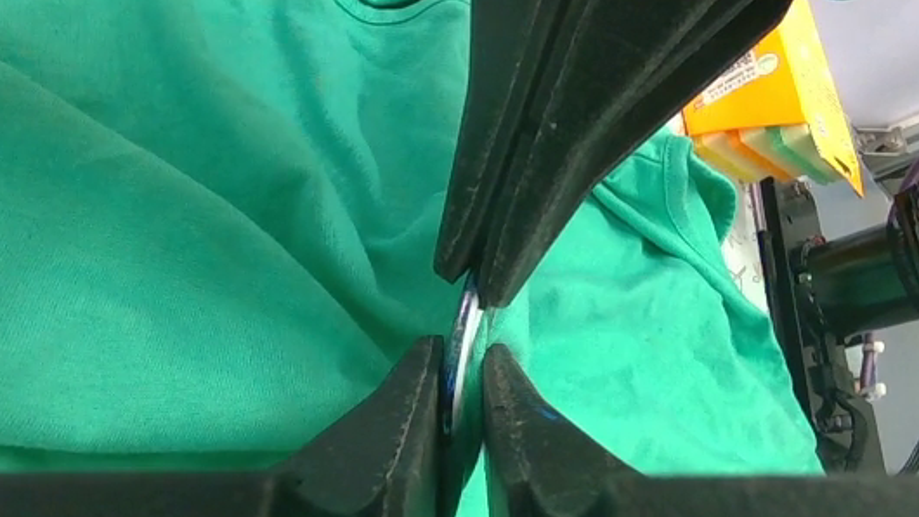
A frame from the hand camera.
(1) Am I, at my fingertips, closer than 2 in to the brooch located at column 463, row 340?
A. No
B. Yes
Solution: B
